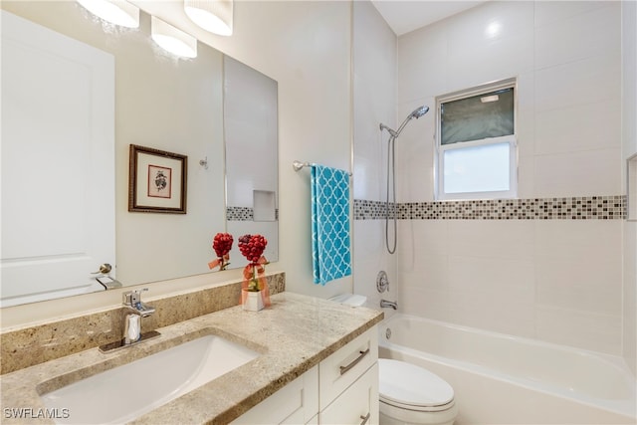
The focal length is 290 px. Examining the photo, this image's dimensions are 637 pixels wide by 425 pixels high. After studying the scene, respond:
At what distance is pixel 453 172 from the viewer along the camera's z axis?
7.84 feet

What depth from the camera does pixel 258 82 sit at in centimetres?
130

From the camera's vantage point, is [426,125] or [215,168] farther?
[426,125]

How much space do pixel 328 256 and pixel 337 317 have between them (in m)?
0.60

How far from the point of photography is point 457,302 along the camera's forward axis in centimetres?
228

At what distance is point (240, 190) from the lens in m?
1.22

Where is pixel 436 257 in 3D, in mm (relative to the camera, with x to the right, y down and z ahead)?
(979, 372, 2377)

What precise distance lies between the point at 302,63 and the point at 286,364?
1.48 meters

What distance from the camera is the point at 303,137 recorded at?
5.10 feet

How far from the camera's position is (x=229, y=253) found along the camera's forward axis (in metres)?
1.15

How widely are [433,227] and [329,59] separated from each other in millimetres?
1526

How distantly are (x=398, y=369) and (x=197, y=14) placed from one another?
6.15 feet

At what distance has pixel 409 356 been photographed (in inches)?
68.8

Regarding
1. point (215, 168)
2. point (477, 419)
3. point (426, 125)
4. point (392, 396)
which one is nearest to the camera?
point (215, 168)

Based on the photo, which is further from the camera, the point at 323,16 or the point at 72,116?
the point at 323,16

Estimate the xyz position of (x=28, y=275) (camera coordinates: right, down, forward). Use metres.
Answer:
(-0.69, 0.15, 0.68)

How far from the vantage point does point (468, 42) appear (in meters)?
2.25

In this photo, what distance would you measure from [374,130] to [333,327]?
5.66 ft

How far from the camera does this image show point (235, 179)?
1.21m

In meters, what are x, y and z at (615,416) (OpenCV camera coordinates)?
(1.29, 0.89, 1.25)

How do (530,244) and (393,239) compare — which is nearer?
(530,244)

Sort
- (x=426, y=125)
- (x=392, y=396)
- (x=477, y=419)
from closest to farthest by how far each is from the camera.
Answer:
(x=392, y=396) → (x=477, y=419) → (x=426, y=125)

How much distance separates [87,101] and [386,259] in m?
2.13
